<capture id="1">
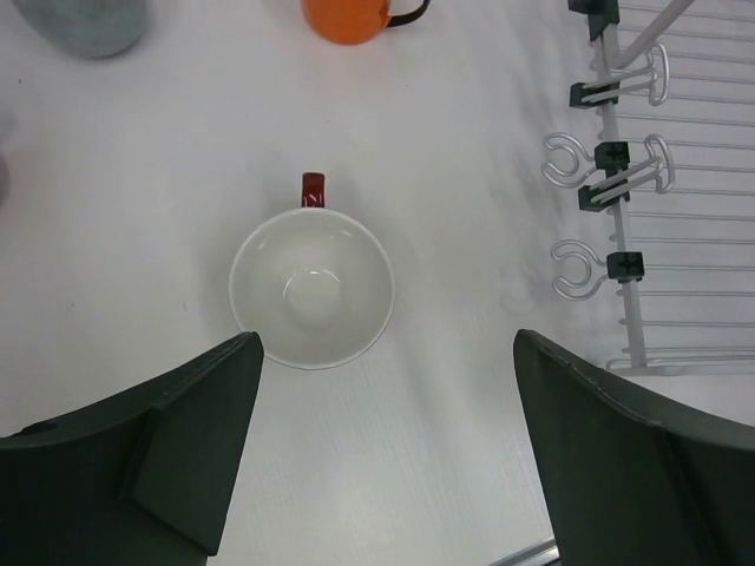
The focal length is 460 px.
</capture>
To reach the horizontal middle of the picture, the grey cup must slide right.
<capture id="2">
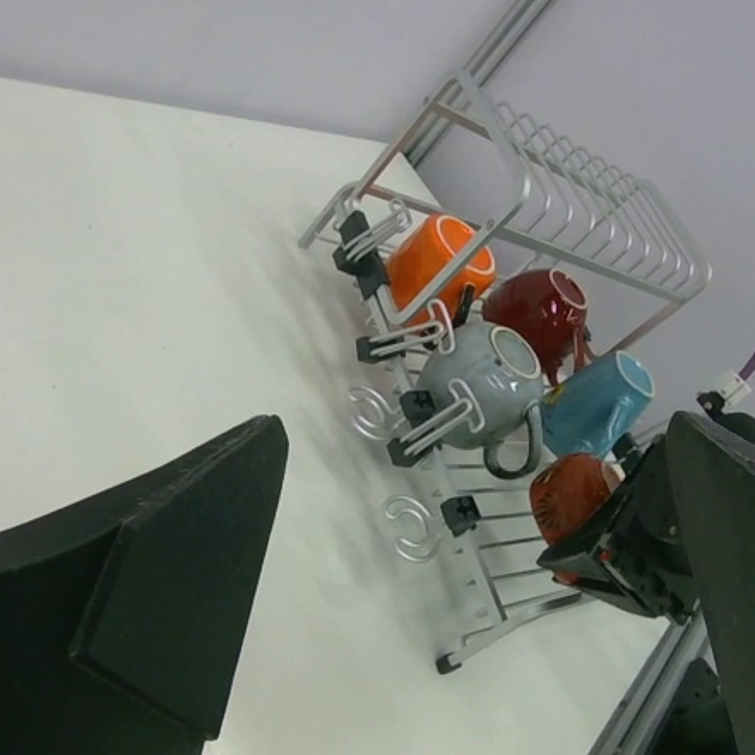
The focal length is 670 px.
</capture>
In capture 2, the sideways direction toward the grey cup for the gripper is right.
